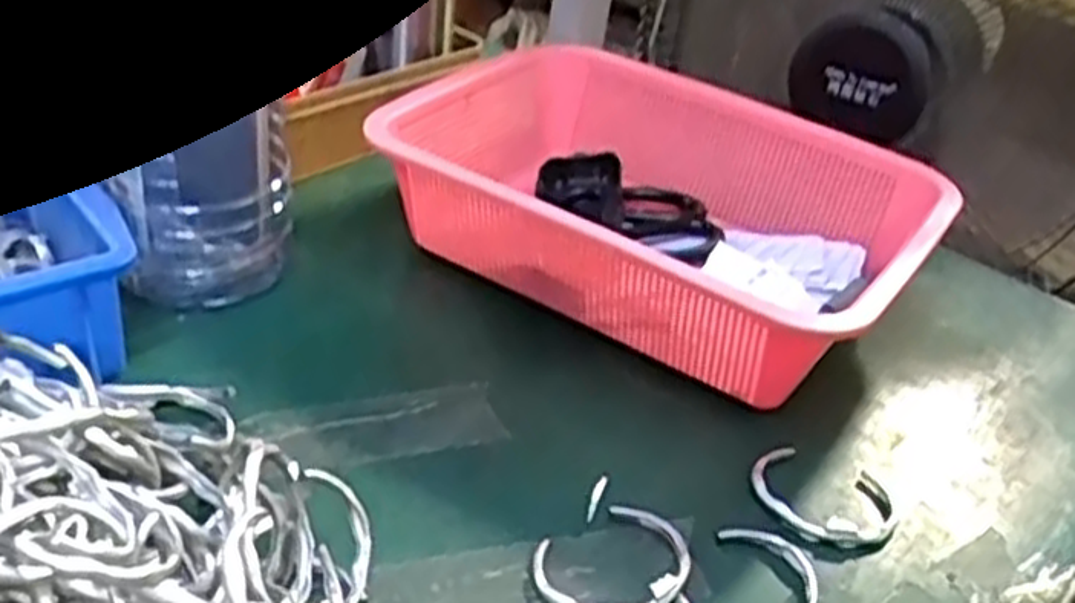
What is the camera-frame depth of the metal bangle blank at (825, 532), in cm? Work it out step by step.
Edges: (748, 477), (896, 525)
Real size across the view ≈ 7.3 cm
Size in the image = √((896 − 748)² + (525 − 477)²) = 156 px
Focal length ≈ 1040 px
Distance = focal length × real size / size in the image = 1040 × 7.3 / 156 = 48.7 cm
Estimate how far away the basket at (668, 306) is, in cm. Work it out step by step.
Edges: (396, 97), (875, 323)
Real size across the view ≈ 31.2 cm
Size in the image = √((875 − 396)² + (323 − 97)²) = 530 px
Distance = focal length × real size / size in the image = 1040 × 31.2 / 530 = 61.2 cm
